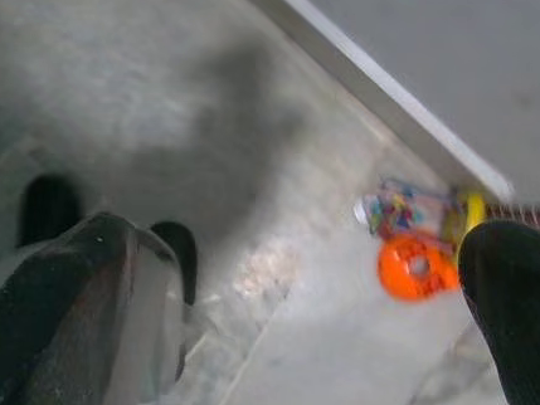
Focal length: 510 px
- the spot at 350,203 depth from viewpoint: 63 cm
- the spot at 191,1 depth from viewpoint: 61 cm
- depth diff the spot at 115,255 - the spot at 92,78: -52 cm
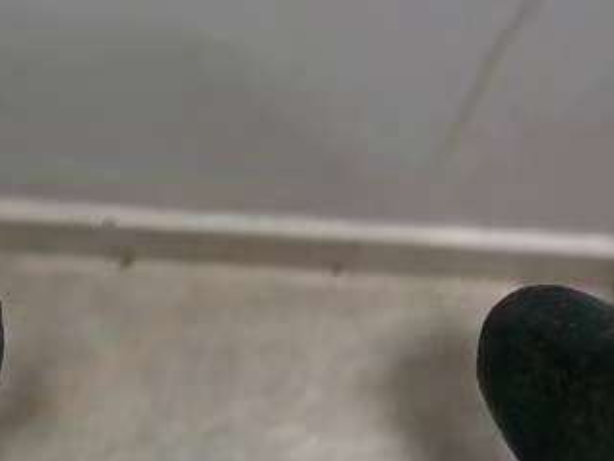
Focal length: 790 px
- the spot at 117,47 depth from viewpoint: 44 cm
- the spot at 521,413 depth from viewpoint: 10 cm
